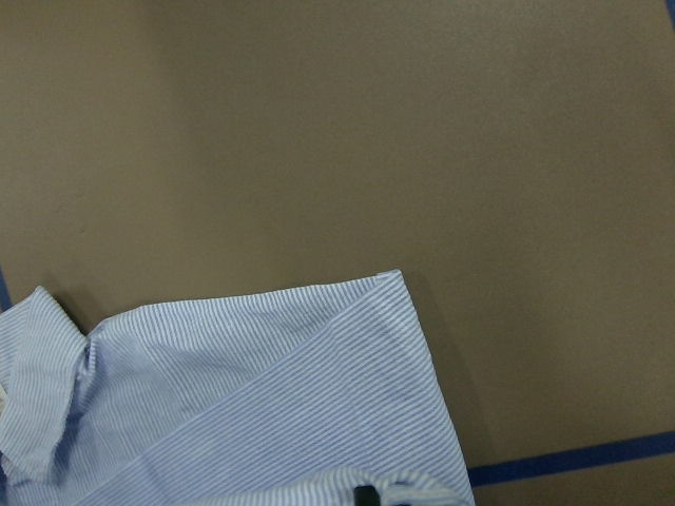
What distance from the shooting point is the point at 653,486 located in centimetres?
21.8

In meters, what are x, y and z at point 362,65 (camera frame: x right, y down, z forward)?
(0.012, -0.091, 0.240)

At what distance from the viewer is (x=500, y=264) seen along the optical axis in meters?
0.229

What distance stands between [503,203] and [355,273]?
0.078 metres

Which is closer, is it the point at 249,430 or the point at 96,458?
the point at 249,430

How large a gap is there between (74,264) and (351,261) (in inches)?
6.70

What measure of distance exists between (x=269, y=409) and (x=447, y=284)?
0.380 ft

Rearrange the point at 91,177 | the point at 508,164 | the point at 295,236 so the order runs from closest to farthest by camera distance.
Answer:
the point at 508,164 < the point at 295,236 < the point at 91,177

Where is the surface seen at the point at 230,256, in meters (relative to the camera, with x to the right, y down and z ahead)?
(-0.059, 0.003, 0.266)

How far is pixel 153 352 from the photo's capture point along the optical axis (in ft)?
0.914

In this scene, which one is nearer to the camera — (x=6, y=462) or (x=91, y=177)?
(x=91, y=177)

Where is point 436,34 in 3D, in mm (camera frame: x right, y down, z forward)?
(46, -103, 231)

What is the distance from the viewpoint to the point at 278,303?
25.6cm

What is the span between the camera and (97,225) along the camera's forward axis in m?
0.287

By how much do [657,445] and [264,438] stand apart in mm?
189

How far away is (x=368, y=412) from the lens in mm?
242

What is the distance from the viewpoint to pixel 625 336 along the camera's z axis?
0.218 meters

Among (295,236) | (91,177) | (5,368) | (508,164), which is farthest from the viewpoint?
(5,368)

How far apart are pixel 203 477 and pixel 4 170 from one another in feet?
0.729

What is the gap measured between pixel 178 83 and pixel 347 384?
186 millimetres

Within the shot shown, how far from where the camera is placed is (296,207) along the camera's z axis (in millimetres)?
254

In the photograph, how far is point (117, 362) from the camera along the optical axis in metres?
0.288

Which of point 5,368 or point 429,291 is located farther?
point 5,368
